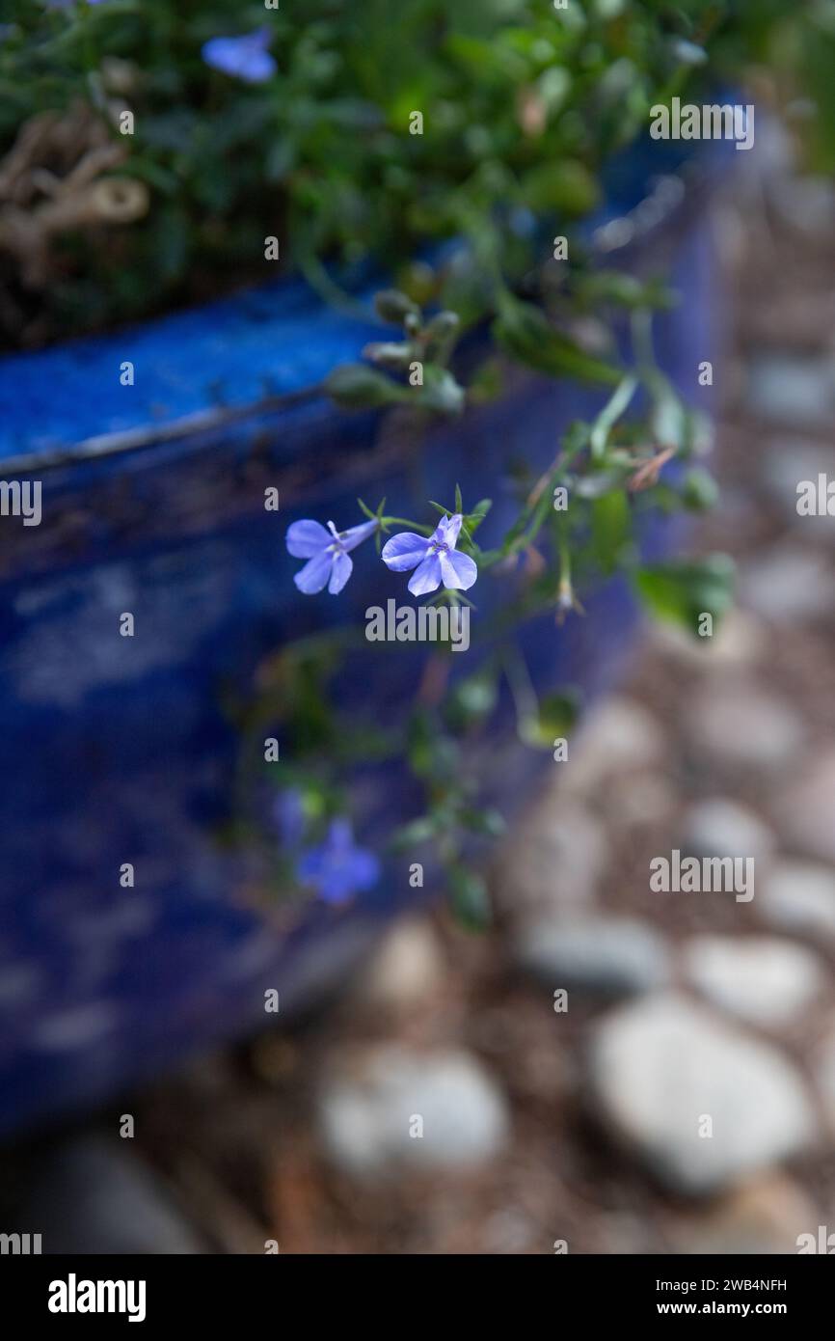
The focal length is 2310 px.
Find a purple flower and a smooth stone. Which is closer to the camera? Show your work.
Purple flower: at (432, 558), depth ~ 37.0 cm
Smooth stone: at (693, 1087), depth ~ 59.0 cm
Depths: 37.0 < 59.0
Answer: purple flower
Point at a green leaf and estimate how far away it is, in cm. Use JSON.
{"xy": [546, 344], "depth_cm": 45.2}
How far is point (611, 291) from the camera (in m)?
0.477
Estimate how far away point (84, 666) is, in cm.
44.0
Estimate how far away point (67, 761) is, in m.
0.450
